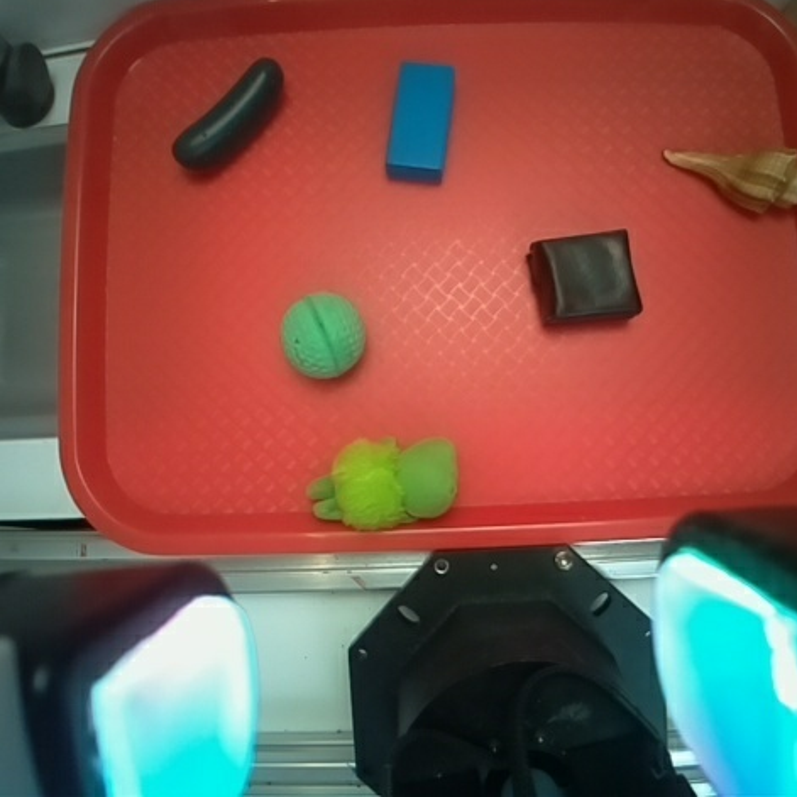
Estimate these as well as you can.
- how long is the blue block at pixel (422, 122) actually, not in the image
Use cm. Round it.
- 6 cm
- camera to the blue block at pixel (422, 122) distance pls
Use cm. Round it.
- 28 cm
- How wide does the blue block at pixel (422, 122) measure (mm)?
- 29 mm
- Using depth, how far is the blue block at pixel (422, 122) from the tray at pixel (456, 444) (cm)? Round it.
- 17 cm
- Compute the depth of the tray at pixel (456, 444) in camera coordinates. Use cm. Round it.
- 29 cm
